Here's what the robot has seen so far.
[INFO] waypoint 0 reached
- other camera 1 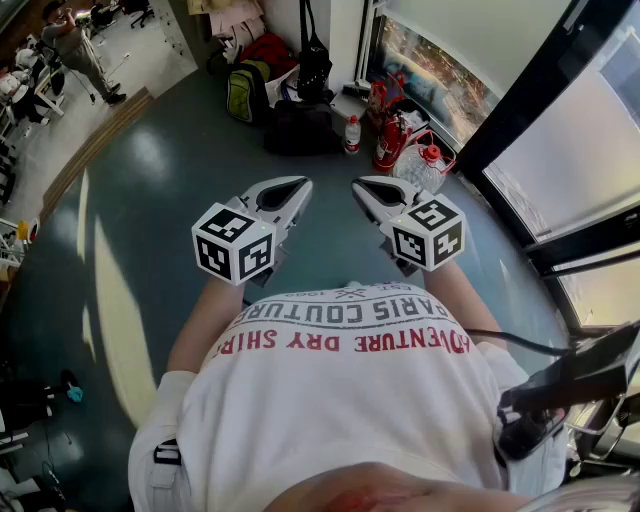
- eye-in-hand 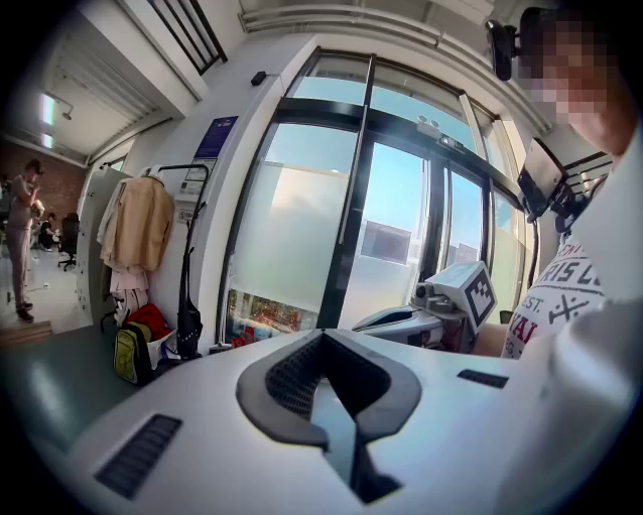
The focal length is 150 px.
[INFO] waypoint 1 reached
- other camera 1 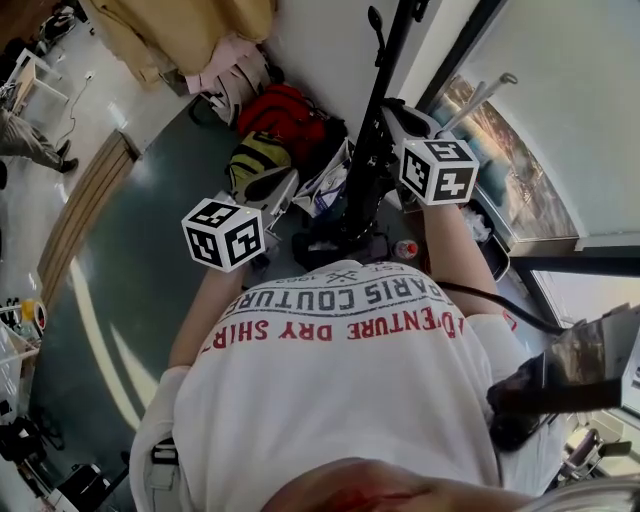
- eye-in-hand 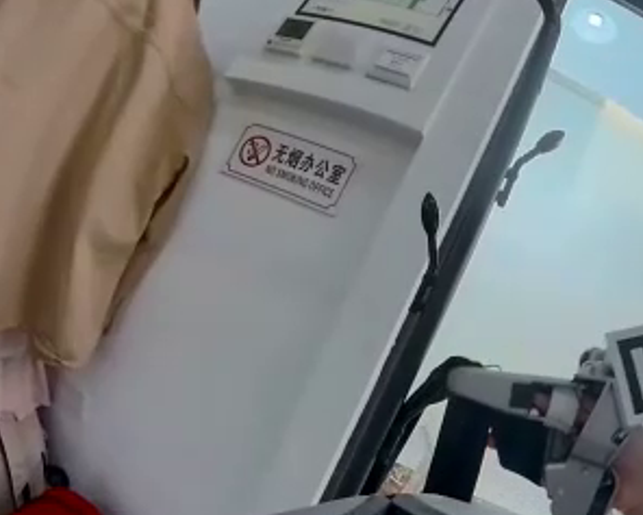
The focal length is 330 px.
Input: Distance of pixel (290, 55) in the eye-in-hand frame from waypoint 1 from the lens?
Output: Around 2.1 feet.
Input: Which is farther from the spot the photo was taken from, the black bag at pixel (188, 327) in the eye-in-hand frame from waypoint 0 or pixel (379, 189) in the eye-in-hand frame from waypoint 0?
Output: Pixel (379, 189) in the eye-in-hand frame from waypoint 0.
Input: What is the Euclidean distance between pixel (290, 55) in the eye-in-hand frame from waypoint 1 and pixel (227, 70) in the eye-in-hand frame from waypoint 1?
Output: That's roughly 0.5 feet.
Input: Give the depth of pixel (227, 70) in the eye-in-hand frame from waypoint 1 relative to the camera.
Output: I'd estimate 2.3 feet.
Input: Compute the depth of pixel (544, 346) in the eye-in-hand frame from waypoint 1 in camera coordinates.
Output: The depth is 2.4 feet.
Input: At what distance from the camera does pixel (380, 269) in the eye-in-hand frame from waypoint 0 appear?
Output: 4.2 feet or so.
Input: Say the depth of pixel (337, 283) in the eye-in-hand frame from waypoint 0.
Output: 4.2 feet, roughly.
